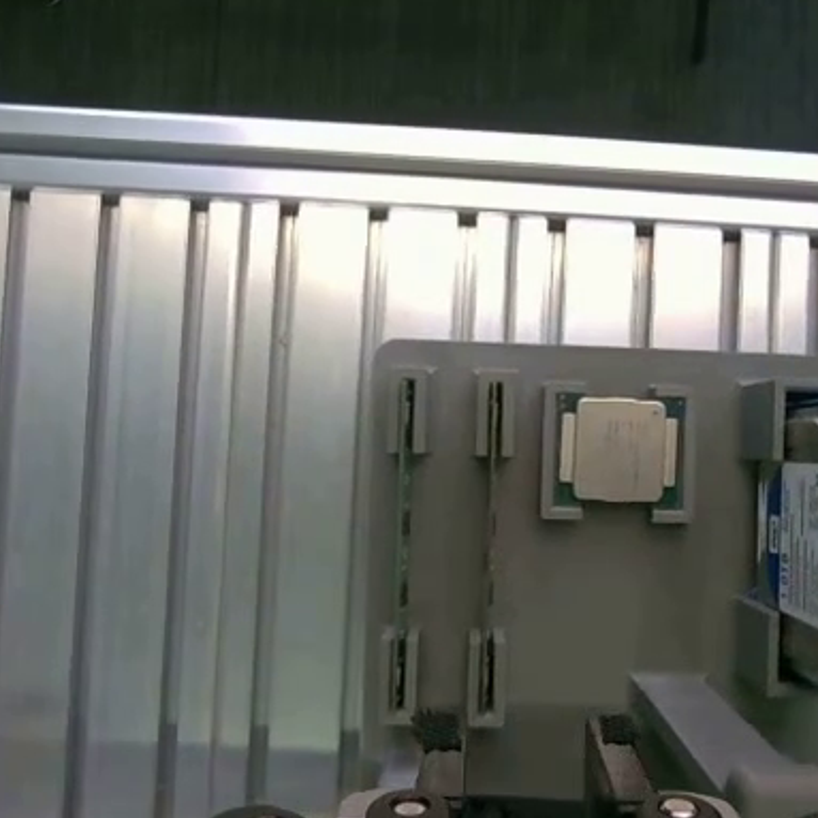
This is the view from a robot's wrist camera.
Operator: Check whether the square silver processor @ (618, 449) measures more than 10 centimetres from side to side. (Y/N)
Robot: N
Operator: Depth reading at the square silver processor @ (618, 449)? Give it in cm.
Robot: 35.4 centimetres
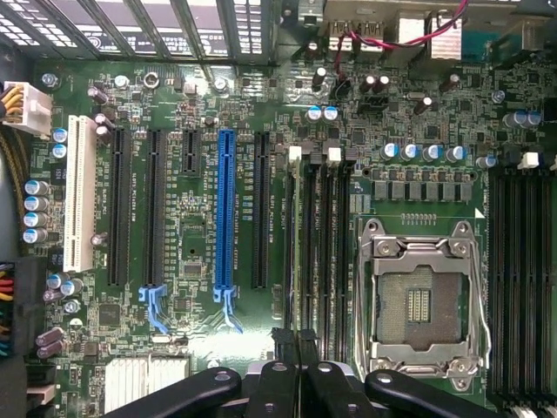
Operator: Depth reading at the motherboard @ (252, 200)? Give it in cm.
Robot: 20.4 centimetres
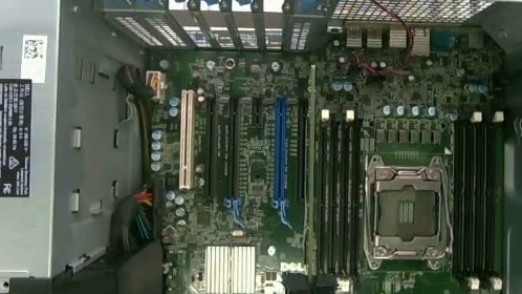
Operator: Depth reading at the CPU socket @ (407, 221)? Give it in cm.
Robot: 37.1 centimetres
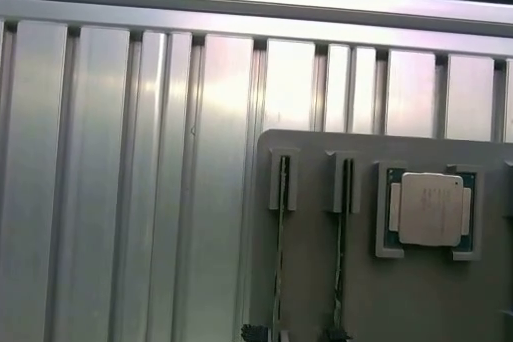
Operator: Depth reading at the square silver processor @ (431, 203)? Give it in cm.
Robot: 23.3 centimetres
